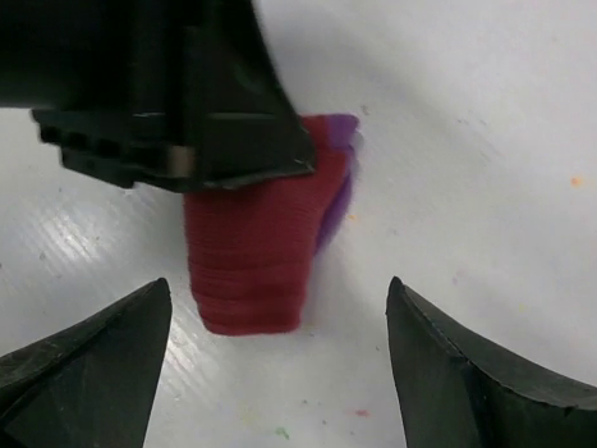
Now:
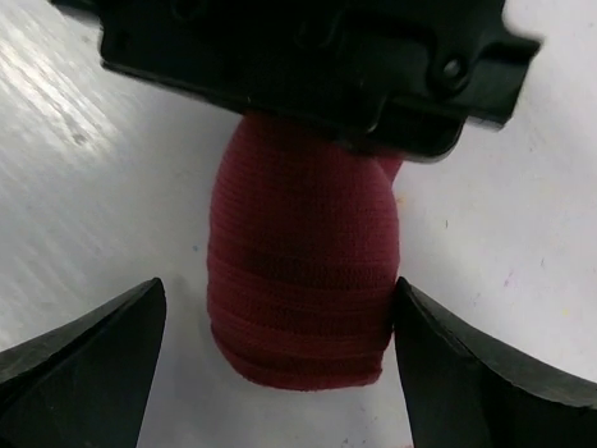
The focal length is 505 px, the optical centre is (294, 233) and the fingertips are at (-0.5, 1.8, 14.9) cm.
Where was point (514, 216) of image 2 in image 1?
[464, 222]
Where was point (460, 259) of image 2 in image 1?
[407, 261]
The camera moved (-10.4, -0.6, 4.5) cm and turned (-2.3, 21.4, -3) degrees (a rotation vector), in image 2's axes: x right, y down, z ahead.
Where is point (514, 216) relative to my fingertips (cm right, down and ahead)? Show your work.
Match in image 1: (464, 222)
Lens distortion: small
Without the rotation = (464, 222) rotated by (2.3, -21.4, 3) degrees = (270, 206)
Parallax in x = 270 - 514 = -244 px
Pixels from centre = 270 - 294 = -24 px
Depth = (focal length · move right - pixels from centre · move ahead) / parallax = (505 · (-10.4) - (-24) · 4.5) / (-244) = (-5252 - (-108)) / (-244) = -5144 / (-244) = 21.1 cm
Right of the camera = (x - centre x) · depth / focal length = (514 - 294) · 21.1 / 505 = 9.2 cm
Down from the camera = (y - centre y) · depth / focal length = (216 - 233) · 21.1 / 505 = -0.7 cm
From the fingertips = (right, down, depth) - fingertips = (9.2, -0.7, 21.1) - (-0.5, 1.8, 14.9) = (9.7, -2.5, 6.2) cm
Between the fingers? no
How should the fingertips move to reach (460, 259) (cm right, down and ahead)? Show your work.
Match in image 1: (407, 261)
Lens distortion: small
Without the rotation = (407, 261) rotated by (2.3, -21.4, 3) degrees = (215, 241)
Parallax in x = 215 - 460 = -245 px
Pixels from centre = 215 - 294 = -79 px
Depth = (focal length · move right - pixels from centre · move ahead) / parallax = (505 · (-10.4) - (-79) · 4.5) / (-245) = (-5252 - (-355.5)) / (-245) = -4896.5 / (-245) = 20.0 cm
Right of the camera = (x - centre x) · depth / focal length = (460 - 294) · 20.0 / 505 = 6.6 cm
Down from the camera = (y - centre y) · depth / focal length = (259 - 233) · 20.0 / 505 = 1.0 cm
From the fingertips = (right, down, depth) - fingertips = (6.6, 1.0, 20.0) - (-0.5, 1.8, 14.9) = (7.1, -0.8, 5.1) cm
Between the fingers? no
